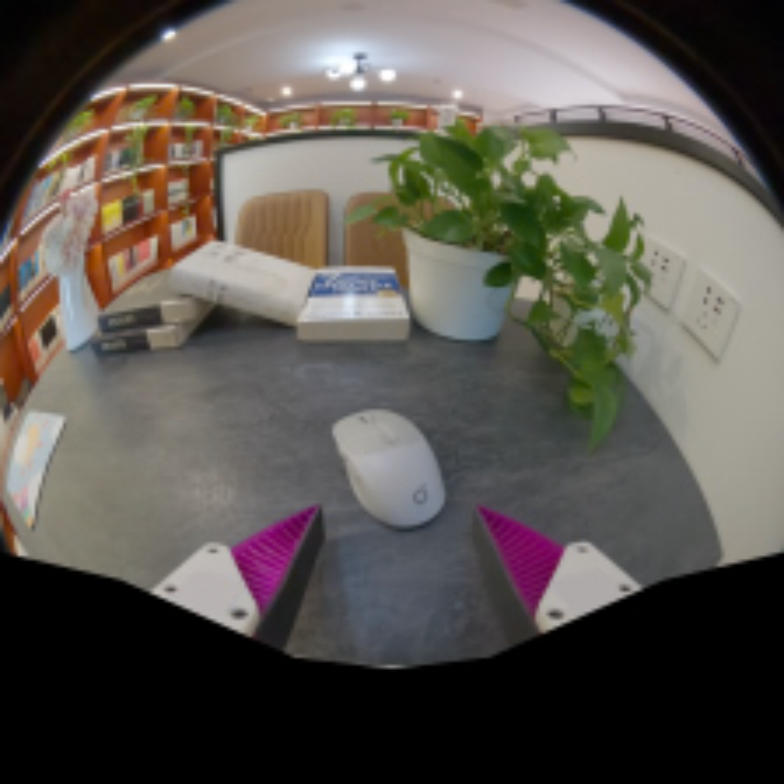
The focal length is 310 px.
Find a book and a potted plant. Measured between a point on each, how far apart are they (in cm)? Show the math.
Book: pixel (344, 302), depth: about 40.0 cm
Potted plant: pixel (477, 215), depth: about 25.1 cm
Difference across the image: about 15.4 cm
Depth difference = 40.0 - 25.1 = 14.9 cm
Total distance = sqrt(difference across the image^2 + depth difference^2) = sqrt(15.4^2 + 14.9^2) = 21.4 cm
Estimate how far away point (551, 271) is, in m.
0.277
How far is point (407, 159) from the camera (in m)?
0.270
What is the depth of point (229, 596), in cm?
6.6
